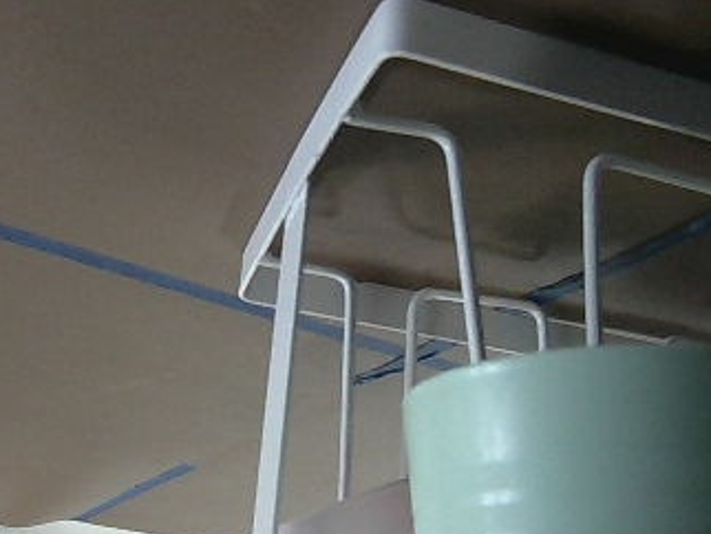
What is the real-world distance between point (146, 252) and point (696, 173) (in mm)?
162

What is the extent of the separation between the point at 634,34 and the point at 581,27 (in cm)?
1.1

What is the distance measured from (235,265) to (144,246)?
0.095 ft

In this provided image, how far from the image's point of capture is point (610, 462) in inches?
6.10

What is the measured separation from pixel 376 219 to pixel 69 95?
9.1 centimetres

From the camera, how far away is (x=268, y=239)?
282 mm

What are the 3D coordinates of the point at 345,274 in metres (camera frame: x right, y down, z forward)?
(-0.003, 0.003, 0.322)

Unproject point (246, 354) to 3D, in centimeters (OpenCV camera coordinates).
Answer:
(-4.2, 3.3, 39.2)

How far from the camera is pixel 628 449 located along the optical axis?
0.155 m

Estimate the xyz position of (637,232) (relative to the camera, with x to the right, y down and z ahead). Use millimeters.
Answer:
(79, -9, 291)

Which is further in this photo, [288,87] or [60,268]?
[60,268]

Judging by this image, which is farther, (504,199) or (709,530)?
(504,199)

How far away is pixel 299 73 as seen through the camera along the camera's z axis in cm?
23.7

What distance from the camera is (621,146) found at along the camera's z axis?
0.833 feet

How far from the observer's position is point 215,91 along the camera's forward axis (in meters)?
0.245

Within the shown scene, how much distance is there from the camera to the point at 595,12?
0.700 feet

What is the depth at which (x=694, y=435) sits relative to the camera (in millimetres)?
155

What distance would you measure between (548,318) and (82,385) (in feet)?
0.678

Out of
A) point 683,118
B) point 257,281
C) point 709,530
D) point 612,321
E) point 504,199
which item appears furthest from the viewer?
point 612,321

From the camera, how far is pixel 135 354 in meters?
0.398

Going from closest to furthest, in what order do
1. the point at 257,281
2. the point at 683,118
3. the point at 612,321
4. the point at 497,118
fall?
the point at 683,118
the point at 497,118
the point at 257,281
the point at 612,321

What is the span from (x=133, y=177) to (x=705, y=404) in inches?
6.91

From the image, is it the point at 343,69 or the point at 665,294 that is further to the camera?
the point at 665,294
